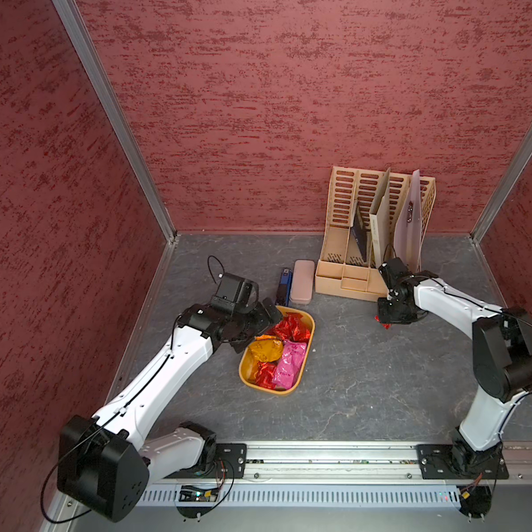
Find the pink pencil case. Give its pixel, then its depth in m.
(303, 277), 1.080 m
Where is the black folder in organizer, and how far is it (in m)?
(360, 232), 1.040 m
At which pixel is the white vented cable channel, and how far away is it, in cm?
(213, 497), 72.1 cm
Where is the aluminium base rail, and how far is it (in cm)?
(295, 464), 76.8 cm
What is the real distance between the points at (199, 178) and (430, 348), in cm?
92.0
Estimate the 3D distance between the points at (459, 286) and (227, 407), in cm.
82.7
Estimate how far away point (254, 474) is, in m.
0.740
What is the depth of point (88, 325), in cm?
80.8
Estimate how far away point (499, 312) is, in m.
0.532
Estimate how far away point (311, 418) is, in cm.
82.0
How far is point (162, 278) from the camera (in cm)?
112.9
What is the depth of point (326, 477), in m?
0.745
